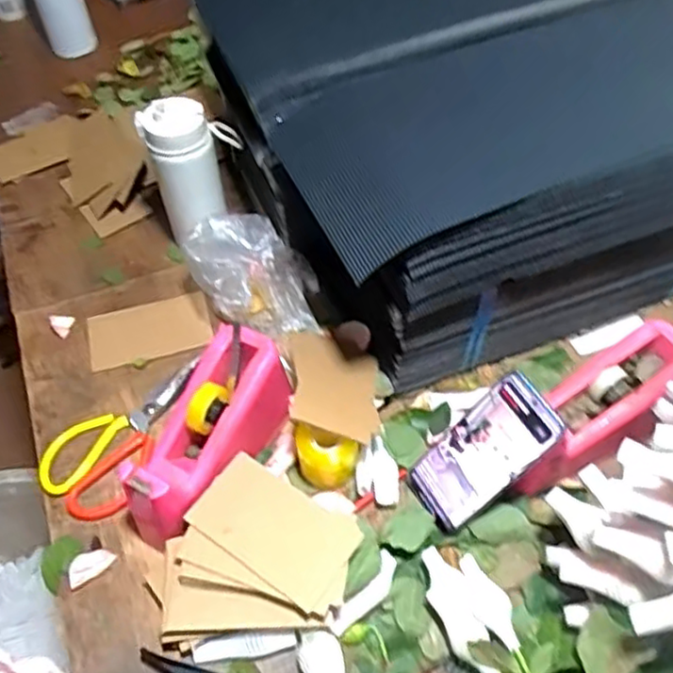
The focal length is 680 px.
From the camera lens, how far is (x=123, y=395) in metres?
0.734

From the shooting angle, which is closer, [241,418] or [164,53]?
[241,418]

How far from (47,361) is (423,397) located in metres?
0.423

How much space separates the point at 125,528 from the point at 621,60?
0.760 m

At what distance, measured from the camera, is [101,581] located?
631 mm

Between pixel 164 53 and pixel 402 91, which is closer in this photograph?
pixel 402 91

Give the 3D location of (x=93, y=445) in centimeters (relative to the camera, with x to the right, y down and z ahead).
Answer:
(-25.0, 11.2, 69.9)

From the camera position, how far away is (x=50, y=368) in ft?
2.502

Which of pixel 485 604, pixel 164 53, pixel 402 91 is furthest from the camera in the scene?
pixel 164 53

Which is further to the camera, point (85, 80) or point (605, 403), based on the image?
point (85, 80)

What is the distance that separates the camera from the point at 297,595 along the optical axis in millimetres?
569

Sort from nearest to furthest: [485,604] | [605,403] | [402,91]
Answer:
[485,604] < [605,403] < [402,91]

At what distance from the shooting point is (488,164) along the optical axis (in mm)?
861

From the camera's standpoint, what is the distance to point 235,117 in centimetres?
87.1

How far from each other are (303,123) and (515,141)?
0.303 m

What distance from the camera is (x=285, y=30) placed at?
100.5 cm

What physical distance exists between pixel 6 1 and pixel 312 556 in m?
1.250

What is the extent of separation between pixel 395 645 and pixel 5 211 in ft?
2.493

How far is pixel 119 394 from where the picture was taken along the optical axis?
732mm

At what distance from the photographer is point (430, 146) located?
809mm

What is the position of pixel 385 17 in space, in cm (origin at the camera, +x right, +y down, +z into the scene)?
(8.1, -51.9, 110.5)

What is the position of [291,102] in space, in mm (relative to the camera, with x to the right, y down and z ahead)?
(-44, -230, 666)

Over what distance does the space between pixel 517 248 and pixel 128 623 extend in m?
0.478
